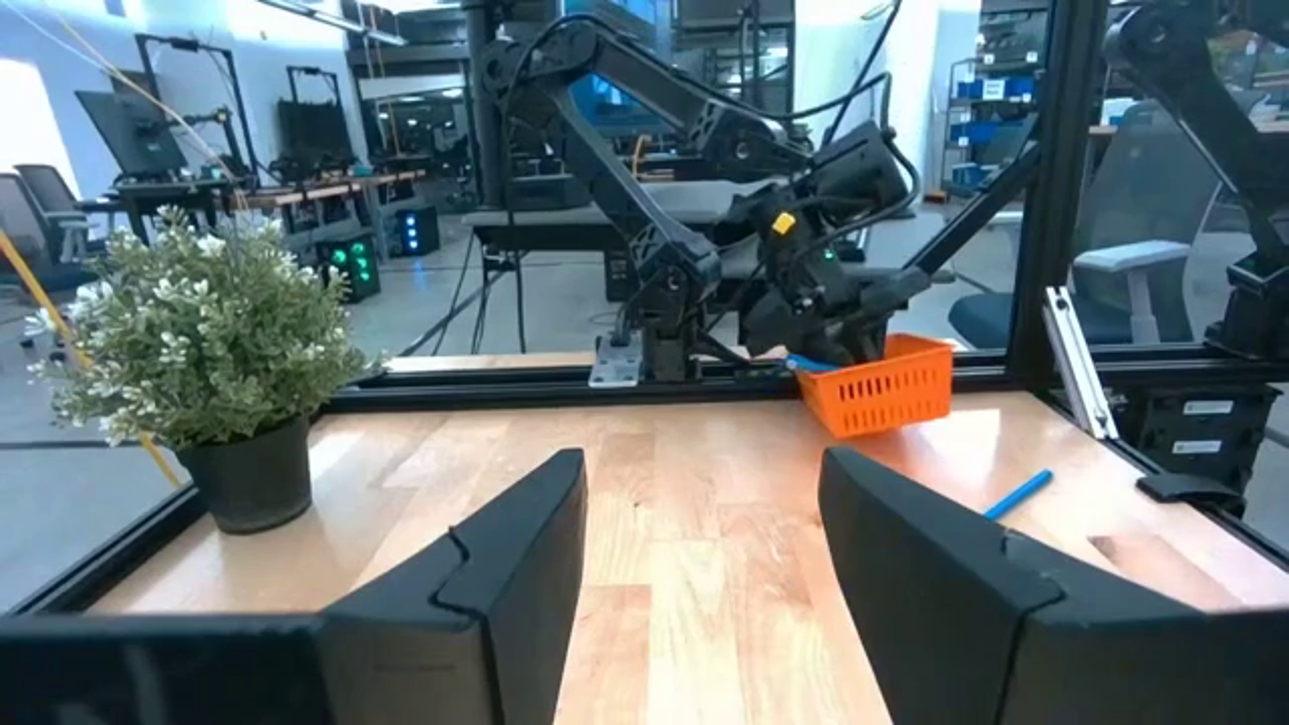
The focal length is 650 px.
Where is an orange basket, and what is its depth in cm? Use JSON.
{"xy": [867, 399], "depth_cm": 54.0}
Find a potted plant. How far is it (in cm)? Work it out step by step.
Pixel: (208, 323)
Endpoints: (161, 442), (290, 254)
Span in pixels = √((290 - 161)² + (442 - 254)²) = 228 px
True span ≈ 14.1 cm
Depth = focal length · true span / span in pixels = 650 · 14.1 / 228 = 40.2 cm
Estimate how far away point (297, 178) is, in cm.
429.9
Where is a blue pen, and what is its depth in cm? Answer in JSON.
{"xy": [1040, 480], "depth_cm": 48.1}
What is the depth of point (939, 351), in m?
0.539
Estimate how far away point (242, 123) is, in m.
3.924
